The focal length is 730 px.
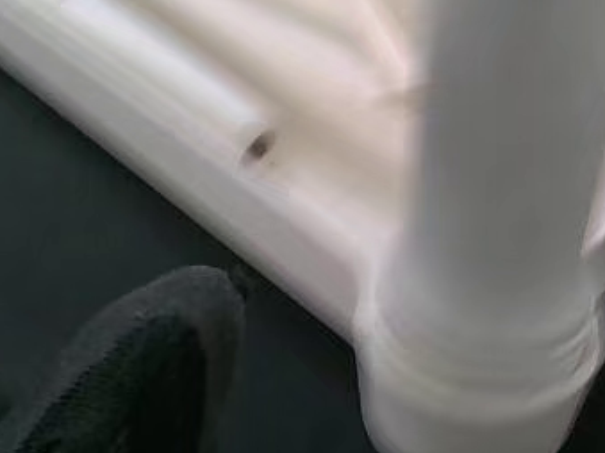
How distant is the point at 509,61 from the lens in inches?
3.71

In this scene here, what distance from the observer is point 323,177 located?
22.9 centimetres

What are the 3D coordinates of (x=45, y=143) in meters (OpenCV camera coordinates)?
(-0.098, -0.033, 0.294)

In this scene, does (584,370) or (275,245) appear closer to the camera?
(584,370)

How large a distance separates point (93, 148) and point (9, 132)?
0.037 m

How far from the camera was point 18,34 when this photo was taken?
0.961 feet

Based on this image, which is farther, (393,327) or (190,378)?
(393,327)

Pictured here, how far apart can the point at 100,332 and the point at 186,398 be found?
0.45 inches

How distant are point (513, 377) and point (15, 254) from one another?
17.7 centimetres

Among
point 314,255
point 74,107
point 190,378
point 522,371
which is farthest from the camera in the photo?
point 74,107

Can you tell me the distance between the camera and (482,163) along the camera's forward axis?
4.11 inches

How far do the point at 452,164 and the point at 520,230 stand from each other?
19 millimetres

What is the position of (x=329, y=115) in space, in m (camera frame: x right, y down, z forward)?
(0.009, -0.037, 0.238)

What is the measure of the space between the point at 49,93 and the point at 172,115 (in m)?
0.087

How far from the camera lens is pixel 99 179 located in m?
0.274

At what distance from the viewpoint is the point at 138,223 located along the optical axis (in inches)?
9.98

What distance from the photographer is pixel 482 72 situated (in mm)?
97

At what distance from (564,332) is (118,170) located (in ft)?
0.620

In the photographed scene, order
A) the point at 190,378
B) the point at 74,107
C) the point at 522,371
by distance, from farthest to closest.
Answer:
the point at 74,107 > the point at 522,371 > the point at 190,378

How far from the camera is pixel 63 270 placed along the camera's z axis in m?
0.242

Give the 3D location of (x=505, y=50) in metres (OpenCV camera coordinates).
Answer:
(0.027, -0.024, 0.093)

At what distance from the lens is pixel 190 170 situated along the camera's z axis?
0.758ft
